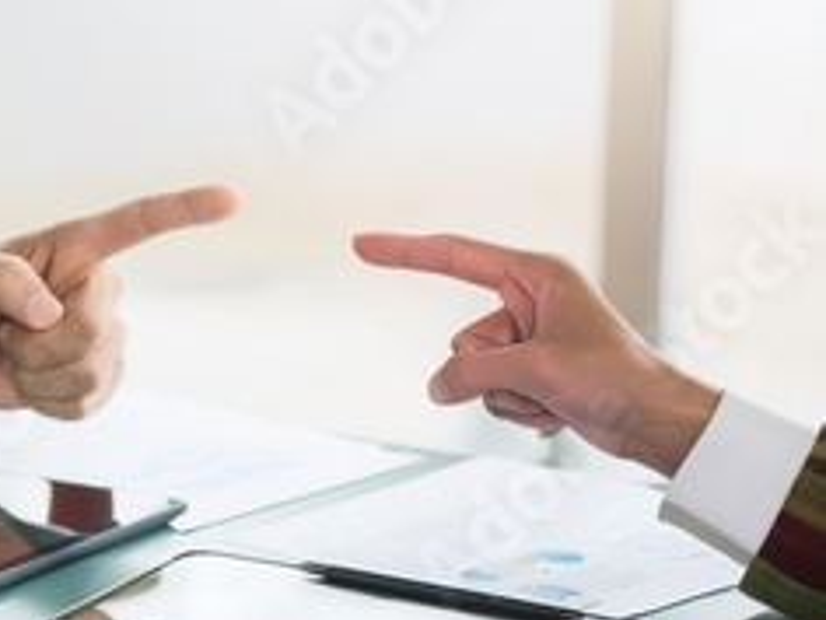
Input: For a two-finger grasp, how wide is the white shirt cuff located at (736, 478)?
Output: It measures about 6 cm.
